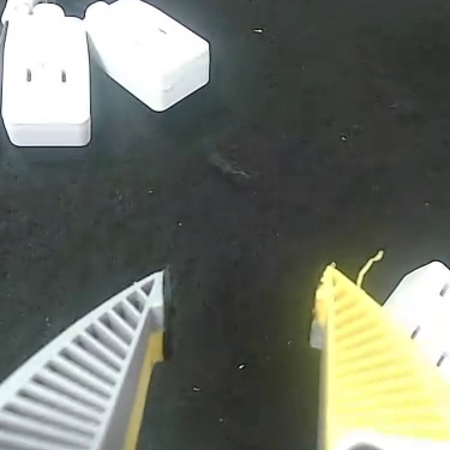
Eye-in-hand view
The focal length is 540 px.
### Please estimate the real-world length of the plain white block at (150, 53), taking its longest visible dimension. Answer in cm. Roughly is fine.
6 centimetres

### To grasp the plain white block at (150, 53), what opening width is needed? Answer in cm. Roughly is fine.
4 centimetres

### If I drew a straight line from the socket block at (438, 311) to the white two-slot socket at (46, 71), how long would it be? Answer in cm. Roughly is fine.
17 centimetres

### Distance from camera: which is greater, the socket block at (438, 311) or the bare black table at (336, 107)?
The bare black table

